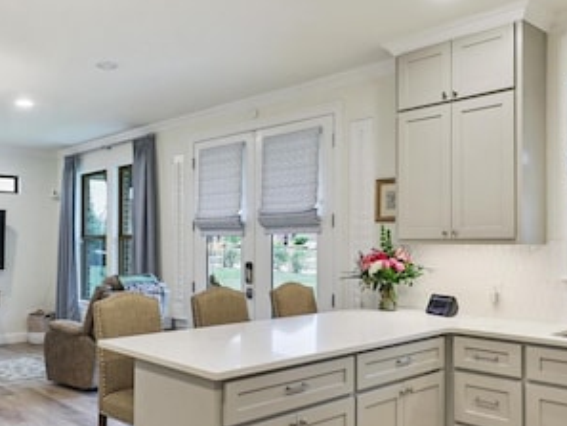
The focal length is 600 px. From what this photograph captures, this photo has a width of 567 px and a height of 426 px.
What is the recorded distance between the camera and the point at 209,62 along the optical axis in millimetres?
4525

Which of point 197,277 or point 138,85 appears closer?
point 138,85

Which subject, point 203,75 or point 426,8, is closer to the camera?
point 426,8

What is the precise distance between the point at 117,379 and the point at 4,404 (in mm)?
2503

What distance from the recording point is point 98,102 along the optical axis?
18.5 ft

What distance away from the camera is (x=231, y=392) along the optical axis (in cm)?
224

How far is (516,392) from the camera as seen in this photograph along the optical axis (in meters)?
3.27

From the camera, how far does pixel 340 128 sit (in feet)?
16.2

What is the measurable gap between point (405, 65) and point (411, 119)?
14.8 inches

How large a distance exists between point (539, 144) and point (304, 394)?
88.4 inches

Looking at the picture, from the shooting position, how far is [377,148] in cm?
468

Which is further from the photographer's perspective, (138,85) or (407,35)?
(138,85)

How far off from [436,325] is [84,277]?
19.0ft

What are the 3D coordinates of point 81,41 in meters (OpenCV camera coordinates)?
(-1.38, -1.16, 3.95)

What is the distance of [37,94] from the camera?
17.4ft

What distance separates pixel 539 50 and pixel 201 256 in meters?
3.54

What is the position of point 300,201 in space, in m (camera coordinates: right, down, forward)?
(0.12, -0.09, 5.16)

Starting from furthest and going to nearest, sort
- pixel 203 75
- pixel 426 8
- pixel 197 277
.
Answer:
pixel 197 277 > pixel 203 75 > pixel 426 8

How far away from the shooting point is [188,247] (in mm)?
6217

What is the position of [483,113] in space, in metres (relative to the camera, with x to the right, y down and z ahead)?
(1.17, -0.59, 3.79)

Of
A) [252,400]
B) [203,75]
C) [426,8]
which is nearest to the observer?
[252,400]

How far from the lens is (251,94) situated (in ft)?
18.1

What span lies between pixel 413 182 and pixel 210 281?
8.56 feet
